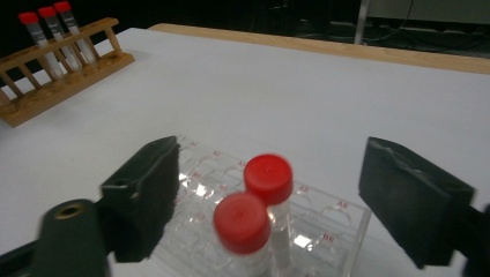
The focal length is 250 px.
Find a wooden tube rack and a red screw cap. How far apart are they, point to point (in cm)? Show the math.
Wooden tube rack: at (21, 107), depth ~ 40.2 cm
Red screw cap: at (240, 218), depth ~ 8.9 cm
Offset in the image plane ~ 36.6 cm
Depth offset = 40.2 - 8.9 = 31.3 cm
Distance = sqrt(offset in the image plane**2 + depth offset**2) = sqrt(36.6**2 + 31.3**2) = 48.2 cm
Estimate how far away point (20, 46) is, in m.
1.025
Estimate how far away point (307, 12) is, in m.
1.952
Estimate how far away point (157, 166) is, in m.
0.073
